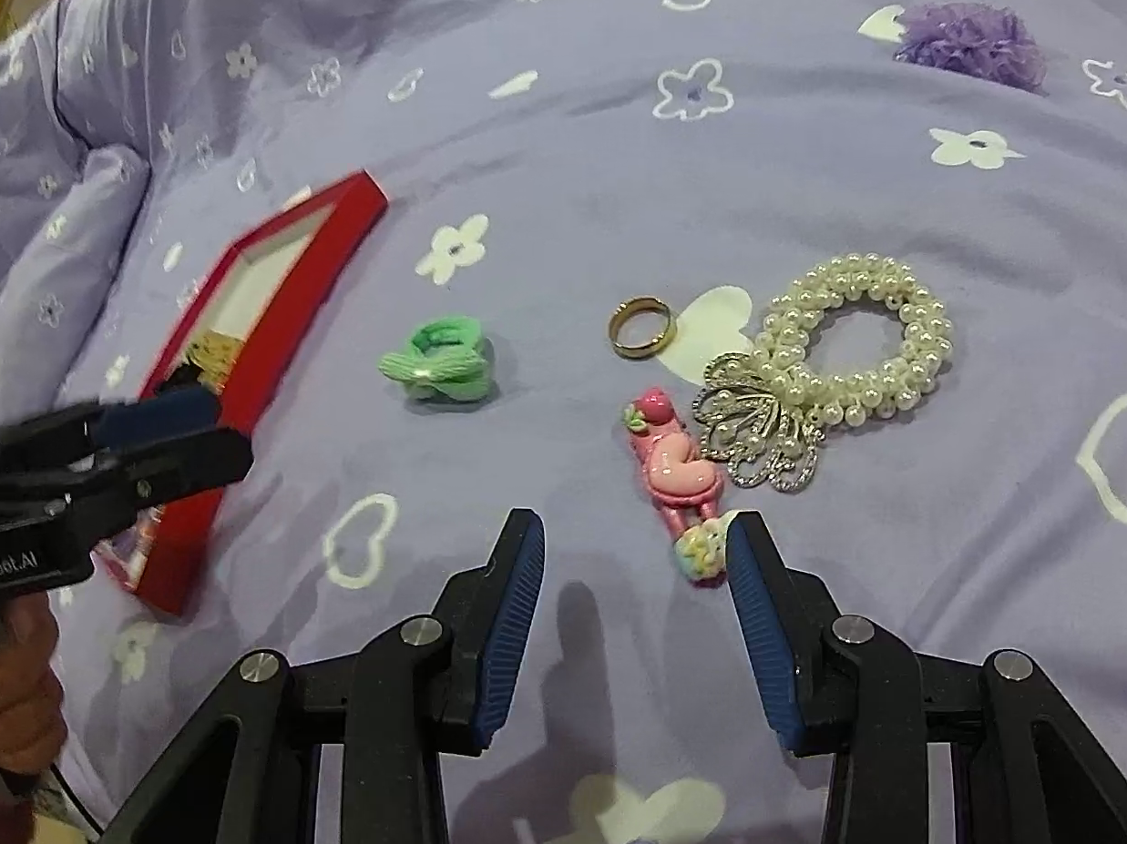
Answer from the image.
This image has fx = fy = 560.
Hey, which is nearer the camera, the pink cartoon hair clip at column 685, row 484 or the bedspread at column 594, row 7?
pink cartoon hair clip

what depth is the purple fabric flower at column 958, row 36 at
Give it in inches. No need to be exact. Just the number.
8

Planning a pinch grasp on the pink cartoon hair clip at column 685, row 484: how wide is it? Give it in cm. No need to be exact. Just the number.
2

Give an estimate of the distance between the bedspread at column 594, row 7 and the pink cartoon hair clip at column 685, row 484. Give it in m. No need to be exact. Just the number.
0.38

